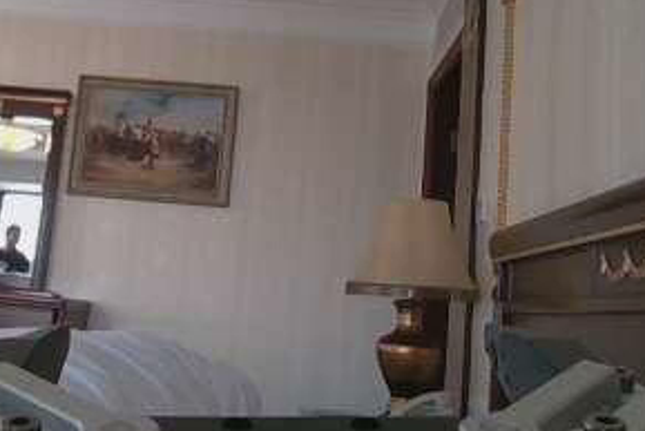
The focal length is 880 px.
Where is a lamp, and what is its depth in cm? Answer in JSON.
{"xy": [414, 266], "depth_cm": 275.0}
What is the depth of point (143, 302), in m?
4.16
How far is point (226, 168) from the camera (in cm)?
425.6
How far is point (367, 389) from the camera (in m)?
4.02
